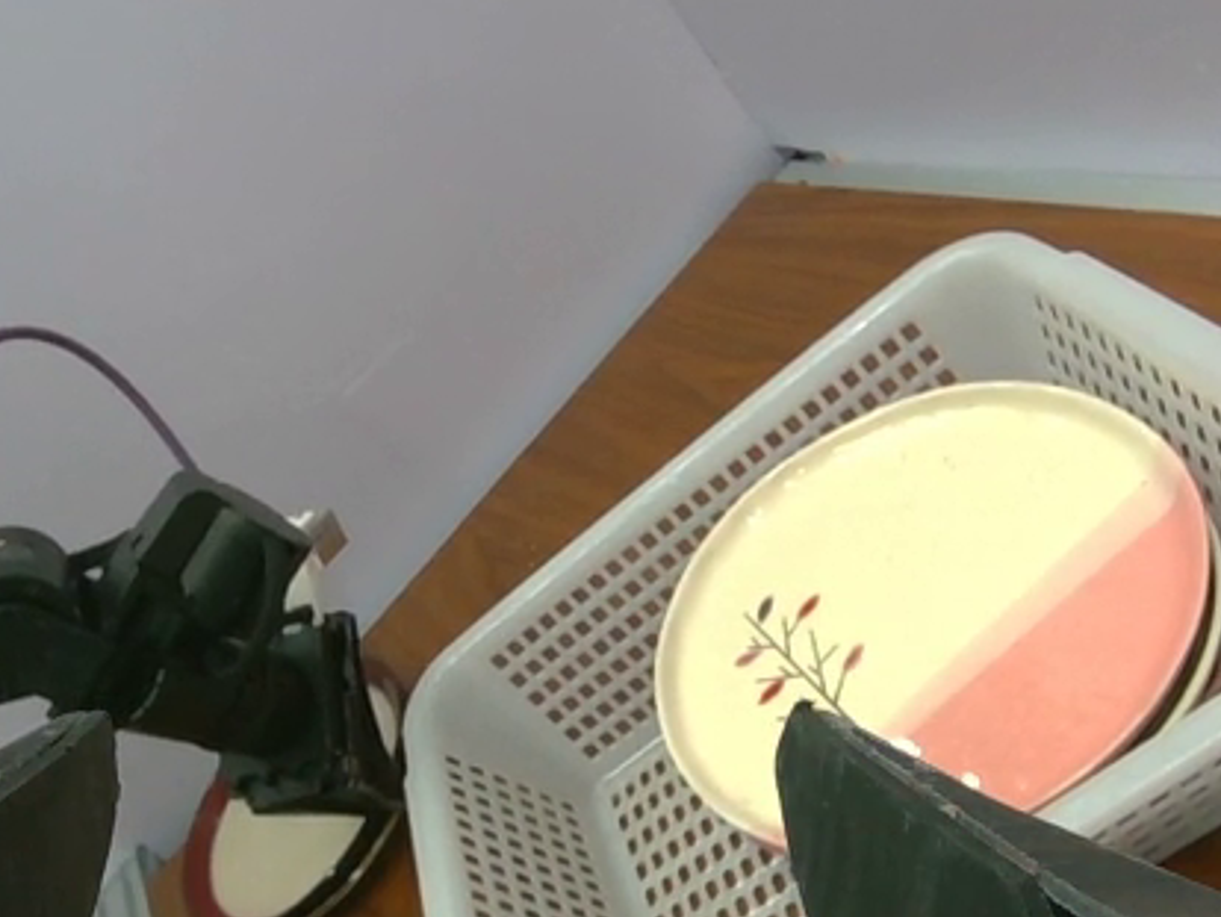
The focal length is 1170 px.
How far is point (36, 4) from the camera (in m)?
0.689
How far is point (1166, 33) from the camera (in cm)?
52.8
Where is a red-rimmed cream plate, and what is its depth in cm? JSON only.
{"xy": [971, 573], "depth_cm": 42.5}
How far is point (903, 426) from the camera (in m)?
0.486
